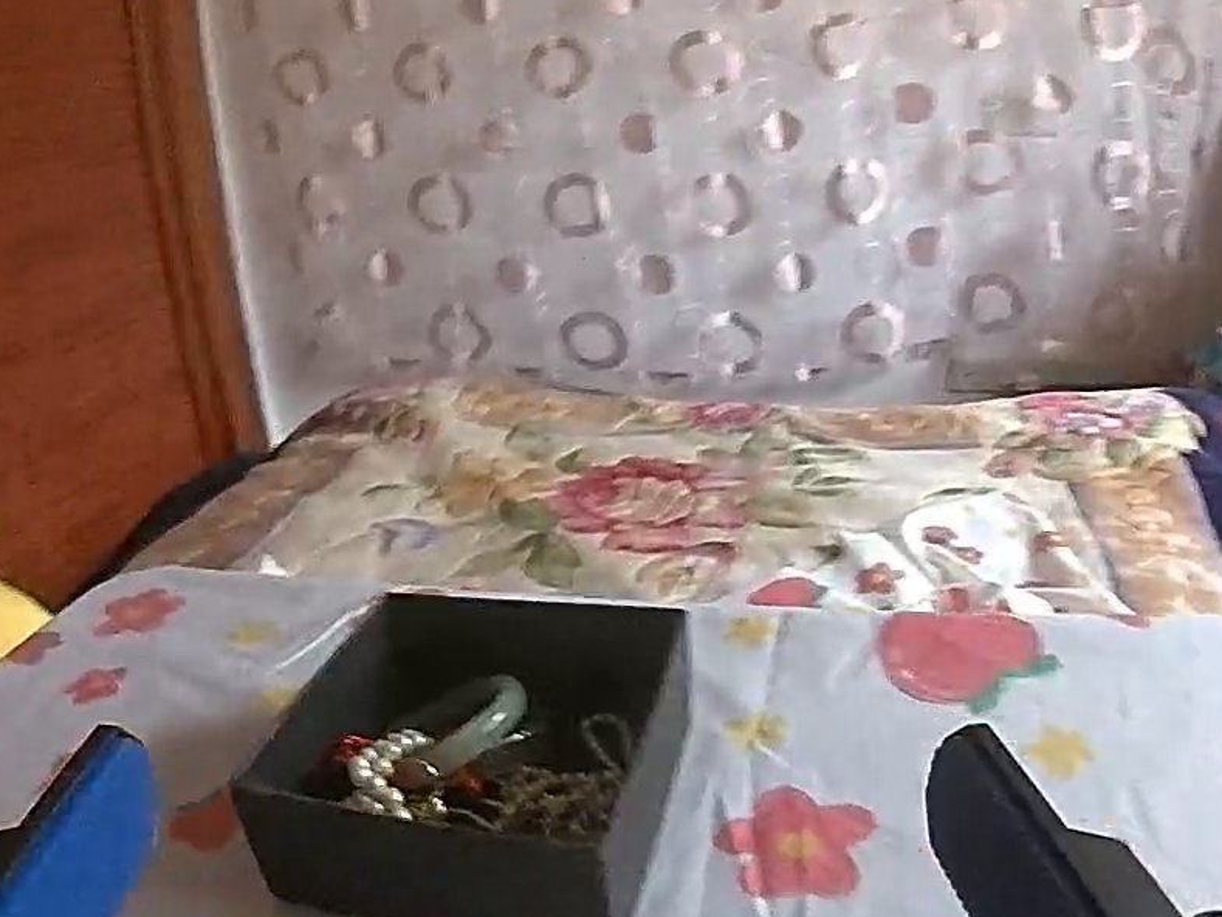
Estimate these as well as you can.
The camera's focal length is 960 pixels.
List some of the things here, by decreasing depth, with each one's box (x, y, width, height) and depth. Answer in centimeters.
1. green jade bangle: [400, 675, 130, 106], 38.2 cm
2. white pearl bracelet: [344, 728, 90, 93], 32.1 cm

